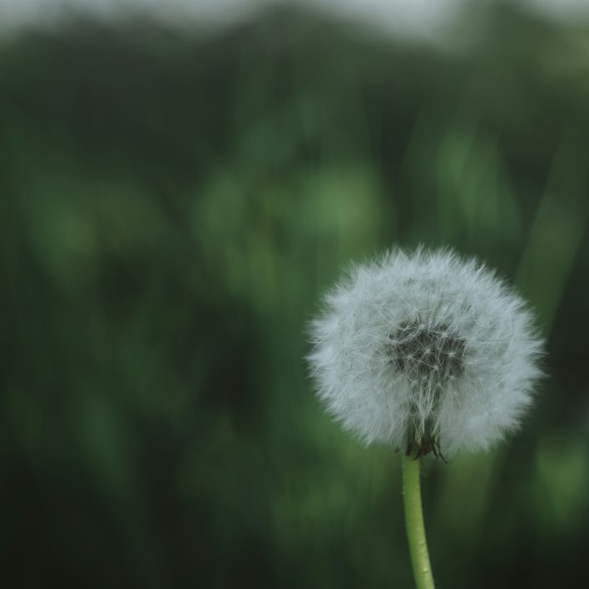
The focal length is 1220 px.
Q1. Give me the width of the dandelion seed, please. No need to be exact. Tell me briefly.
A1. About 4cm, judging by the image.

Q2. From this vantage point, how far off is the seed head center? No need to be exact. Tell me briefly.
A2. The depth is 22cm.

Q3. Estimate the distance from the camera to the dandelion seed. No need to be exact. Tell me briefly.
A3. 22cm or so.

